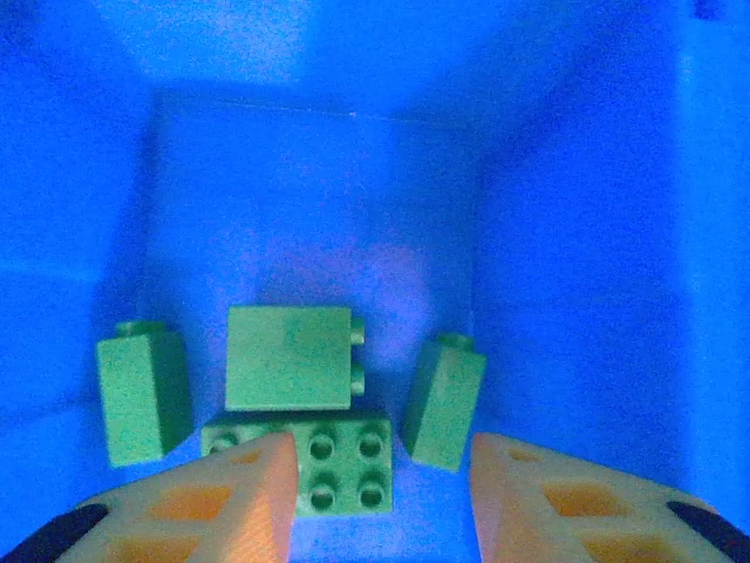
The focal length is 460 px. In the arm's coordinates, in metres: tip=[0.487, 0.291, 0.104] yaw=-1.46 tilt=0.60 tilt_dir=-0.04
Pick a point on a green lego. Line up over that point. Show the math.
Green lego: at (144, 384)
Spot straight below the gripper: (363, 411)
Gap right in the picture ≈ -0.067 m
Gap up in the picture ≈ 0.011 m
Picture right, in the arm's axes = (cos(yaw), sin(yaw)) = (cos(-1.46), sin(-1.46)) = (0.111, -0.994)
Picture up, in the arm's axes = (-sin(yaw), cos(yaw)) = (0.994, 0.111)
Move = gap right × picture right + gap up × picture up = -0.067 × (0.111, -0.994) + 0.011 × (0.994, 0.111) = (0.003, 0.068) m
New position = tip + move = (0.487, 0.291) + (0.003, 0.068) = (0.490, 0.359) m
Length of the move = √(0.003² + 0.068²) = 0.068 m
Already lined up (within 0.02 m)? 0.068 ≥ 0.02, so no
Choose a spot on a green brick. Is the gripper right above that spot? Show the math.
Green brick: at (287, 352)
Spot straight below the gripper: (363, 411)
Gap right in the picture ≈ -0.025 m
Gap up in the picture ≈ 0.021 m
Picture right, in the arm's axes = (cos(yaw), sin(yaw)) = (cos(-1.46), sin(-1.46)) = (0.111, -0.994)
Picture up, in the arm's axes = (-sin(yaw), cos(yaw)) = (0.994, 0.111)
Move = gap right × picture right + gap up × picture up = -0.025 × (0.111, -0.994) + 0.021 × (0.994, 0.111) = (0.018, 0.027) m
New position = tip + move = (0.487, 0.291) + (0.018, 0.027) = (0.505, 0.318) m
Length of the move = √(0.018² + 0.027²) = 0.032 m
Lined up (within 0.02 m)? 0.032 ≥ 0.02, so no
